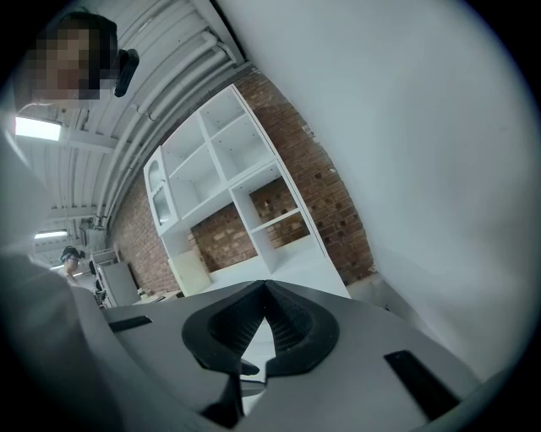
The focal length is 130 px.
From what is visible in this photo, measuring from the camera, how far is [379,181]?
39.9 centimetres

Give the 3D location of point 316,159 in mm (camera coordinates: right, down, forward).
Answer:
(307, -379, 780)

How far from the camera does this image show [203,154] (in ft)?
2.30

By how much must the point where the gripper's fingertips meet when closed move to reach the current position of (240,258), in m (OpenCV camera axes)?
(-0.225, 0.274, 0.847)

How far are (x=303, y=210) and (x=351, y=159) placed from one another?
1.143 ft

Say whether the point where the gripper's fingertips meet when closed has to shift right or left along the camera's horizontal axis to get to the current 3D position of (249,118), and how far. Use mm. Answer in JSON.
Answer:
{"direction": "left", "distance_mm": 102}

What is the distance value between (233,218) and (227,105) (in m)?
0.83

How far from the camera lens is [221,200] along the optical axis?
2.443 feet

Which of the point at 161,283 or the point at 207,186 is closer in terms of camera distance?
the point at 207,186

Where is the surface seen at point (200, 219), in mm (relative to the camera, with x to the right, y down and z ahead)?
(-533, 24, 908)

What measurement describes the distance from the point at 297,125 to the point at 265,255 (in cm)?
89.6

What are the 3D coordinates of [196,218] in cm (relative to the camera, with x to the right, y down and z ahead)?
(-52.4, 1.6, 83.4)

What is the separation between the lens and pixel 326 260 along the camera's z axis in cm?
49.4

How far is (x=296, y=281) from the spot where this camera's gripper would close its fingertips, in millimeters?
410

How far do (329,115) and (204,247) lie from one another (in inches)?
49.58

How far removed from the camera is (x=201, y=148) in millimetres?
646

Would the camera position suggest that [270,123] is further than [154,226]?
No

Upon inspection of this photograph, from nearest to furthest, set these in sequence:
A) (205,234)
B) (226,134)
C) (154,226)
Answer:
(226,134), (205,234), (154,226)

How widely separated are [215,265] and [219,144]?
93.3cm

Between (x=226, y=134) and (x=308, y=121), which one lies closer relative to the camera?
(x=226, y=134)

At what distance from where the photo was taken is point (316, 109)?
535 millimetres

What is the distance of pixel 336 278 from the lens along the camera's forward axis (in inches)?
13.63

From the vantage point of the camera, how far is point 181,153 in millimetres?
898

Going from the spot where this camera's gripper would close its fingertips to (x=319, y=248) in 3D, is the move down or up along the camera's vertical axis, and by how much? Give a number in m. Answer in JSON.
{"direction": "down", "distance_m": 0.087}

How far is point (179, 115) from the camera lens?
1046mm

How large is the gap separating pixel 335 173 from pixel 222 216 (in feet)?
2.85

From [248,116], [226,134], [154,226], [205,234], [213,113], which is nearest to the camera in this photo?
[248,116]
